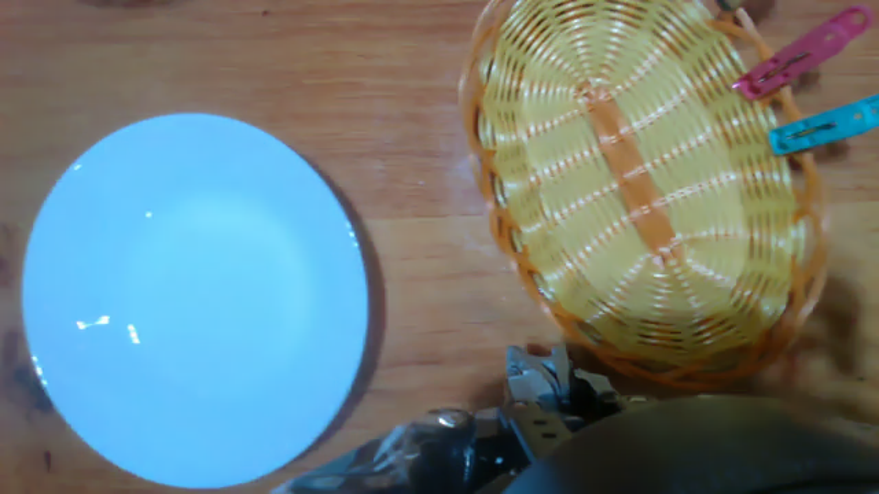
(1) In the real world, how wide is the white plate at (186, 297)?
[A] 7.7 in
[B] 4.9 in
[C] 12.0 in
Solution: [A] 7.7 in
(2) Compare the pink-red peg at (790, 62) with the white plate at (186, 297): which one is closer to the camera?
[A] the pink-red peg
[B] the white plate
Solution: [A] the pink-red peg
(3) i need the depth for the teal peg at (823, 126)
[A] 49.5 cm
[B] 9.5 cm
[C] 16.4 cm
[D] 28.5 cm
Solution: [D] 28.5 cm
